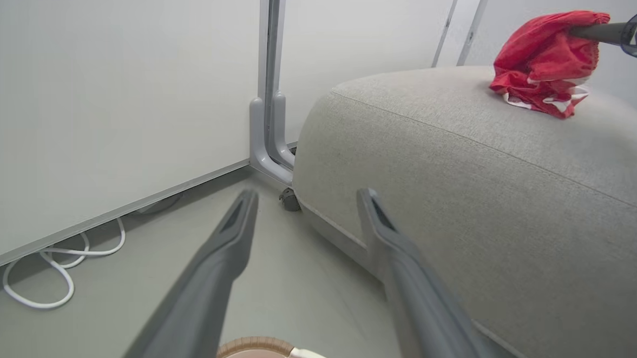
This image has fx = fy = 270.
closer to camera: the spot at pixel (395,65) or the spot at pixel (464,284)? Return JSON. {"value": "spot at pixel (464,284)"}
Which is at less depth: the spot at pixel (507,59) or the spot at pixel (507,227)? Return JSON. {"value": "spot at pixel (507,227)"}
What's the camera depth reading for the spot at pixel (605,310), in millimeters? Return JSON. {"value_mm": 238}
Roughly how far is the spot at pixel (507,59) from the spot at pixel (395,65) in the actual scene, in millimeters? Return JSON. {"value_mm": 765}
